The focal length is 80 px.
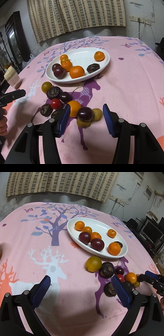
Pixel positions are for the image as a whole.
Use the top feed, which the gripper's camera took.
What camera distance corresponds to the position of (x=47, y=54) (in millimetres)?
559

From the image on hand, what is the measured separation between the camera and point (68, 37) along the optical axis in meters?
1.06

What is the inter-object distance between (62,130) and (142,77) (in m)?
0.24

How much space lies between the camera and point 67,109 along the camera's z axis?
101 millimetres

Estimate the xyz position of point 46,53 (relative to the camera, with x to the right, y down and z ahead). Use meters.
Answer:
(-0.310, -0.244, 0.587)

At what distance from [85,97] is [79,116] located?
7.8 centimetres

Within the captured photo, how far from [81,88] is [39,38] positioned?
1405 mm

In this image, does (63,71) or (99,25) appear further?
(99,25)

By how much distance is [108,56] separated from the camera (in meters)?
0.26

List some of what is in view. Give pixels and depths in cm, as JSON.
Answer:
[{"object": "plate", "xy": [81, 53], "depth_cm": 37.6}]

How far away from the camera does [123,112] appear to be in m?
0.14

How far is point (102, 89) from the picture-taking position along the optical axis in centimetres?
19.6

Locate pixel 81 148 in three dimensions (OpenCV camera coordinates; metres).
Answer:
(-0.003, 0.125, 0.106)

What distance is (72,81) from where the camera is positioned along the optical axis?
8.19 inches

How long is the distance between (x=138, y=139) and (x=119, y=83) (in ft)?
0.55

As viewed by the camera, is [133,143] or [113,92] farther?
[113,92]

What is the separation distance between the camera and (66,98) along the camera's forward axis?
0.613 feet

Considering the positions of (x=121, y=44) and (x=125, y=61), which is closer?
(x=125, y=61)
